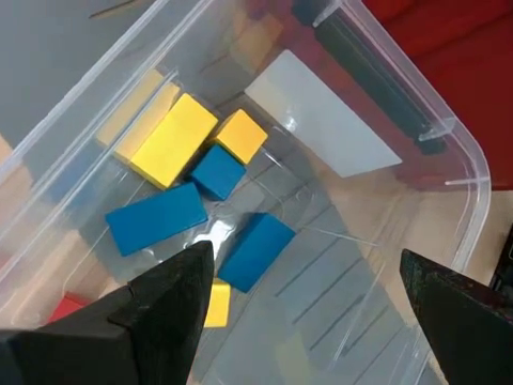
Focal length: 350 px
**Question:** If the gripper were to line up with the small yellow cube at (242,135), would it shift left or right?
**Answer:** left

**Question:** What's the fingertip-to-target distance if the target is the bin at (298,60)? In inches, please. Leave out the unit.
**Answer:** 5.7

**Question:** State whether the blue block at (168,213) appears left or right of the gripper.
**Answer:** left

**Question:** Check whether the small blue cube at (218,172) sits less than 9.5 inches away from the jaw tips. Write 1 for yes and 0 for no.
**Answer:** 1

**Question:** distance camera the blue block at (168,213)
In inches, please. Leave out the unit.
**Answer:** 9.7

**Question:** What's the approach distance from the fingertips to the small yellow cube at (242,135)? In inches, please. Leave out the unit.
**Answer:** 6.8

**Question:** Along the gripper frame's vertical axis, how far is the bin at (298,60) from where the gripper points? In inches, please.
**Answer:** up by 2.4

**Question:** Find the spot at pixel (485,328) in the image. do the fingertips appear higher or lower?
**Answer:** higher

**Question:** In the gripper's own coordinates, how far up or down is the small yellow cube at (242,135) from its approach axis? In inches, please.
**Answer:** up by 0.3

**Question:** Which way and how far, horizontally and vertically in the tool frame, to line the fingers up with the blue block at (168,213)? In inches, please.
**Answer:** left by 3.3 and down by 1.6

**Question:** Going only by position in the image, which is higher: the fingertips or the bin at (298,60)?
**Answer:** the bin at (298,60)

